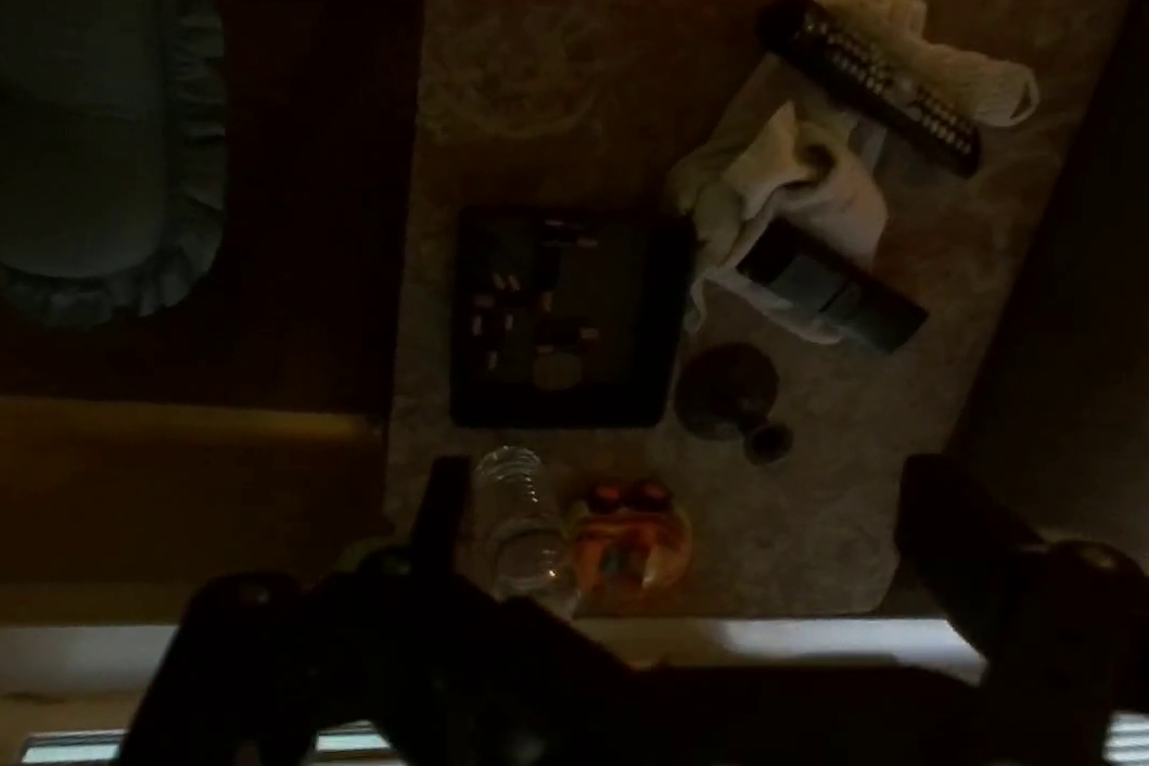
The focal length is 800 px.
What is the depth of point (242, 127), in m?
1.033
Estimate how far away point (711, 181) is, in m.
0.573
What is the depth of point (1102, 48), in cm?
62.2
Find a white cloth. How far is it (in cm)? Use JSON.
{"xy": [844, 198], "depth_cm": 56.0}
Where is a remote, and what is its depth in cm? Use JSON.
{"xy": [866, 85], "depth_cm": 54.8}
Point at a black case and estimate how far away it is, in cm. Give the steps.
Location: (832, 286)
Edge pixels: (815, 317), (851, 262)
Apparent span = √((851 - 815)² + (317 - 262)²) = 66 px
Real span ≈ 5.0 cm
Depth = focal length · real span / apparent span = 800 · 5.0 / 66 = 60.6 cm
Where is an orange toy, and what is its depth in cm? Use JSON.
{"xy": [630, 538], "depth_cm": 70.8}
